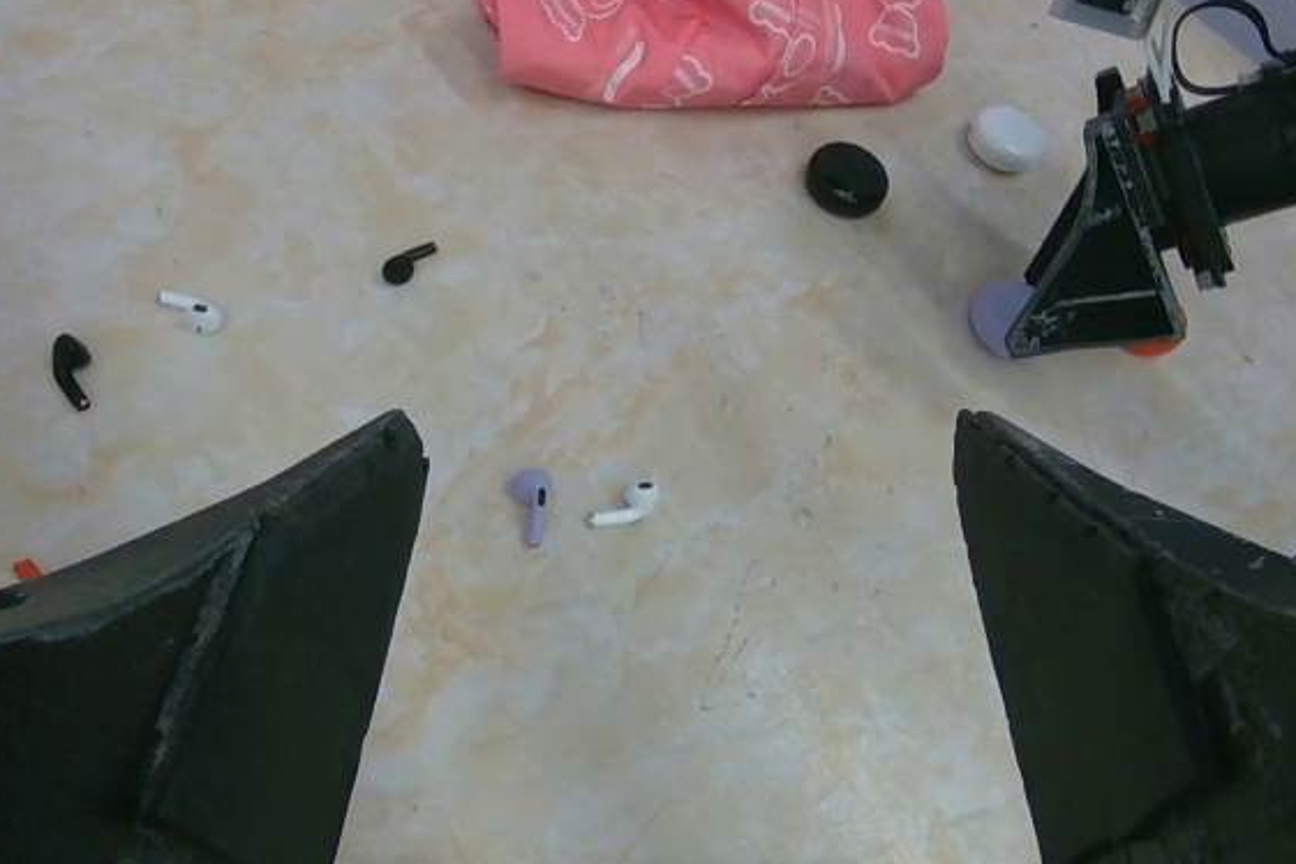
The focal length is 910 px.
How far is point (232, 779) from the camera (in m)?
0.087
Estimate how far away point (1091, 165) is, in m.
0.374
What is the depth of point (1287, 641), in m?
0.066
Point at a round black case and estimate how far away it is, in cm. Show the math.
Position in the image: (848, 179)
Opposite edges: (810, 162), (884, 199)
Size in the image = √((884 - 810)² + (199 - 162)²) = 83 px
Real size ≈ 4.8 cm
Depth = focal length × real size / size in the image = 910 × 4.8 / 83 = 52.6 cm
